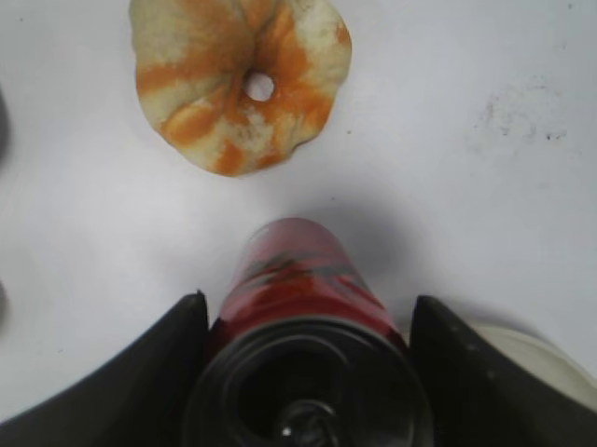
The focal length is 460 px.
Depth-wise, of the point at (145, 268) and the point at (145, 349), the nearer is the point at (145, 349).
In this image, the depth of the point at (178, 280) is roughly 23 cm.
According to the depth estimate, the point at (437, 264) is 25 cm from the camera.
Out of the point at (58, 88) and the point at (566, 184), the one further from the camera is the point at (566, 184).
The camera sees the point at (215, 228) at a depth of 23 cm.
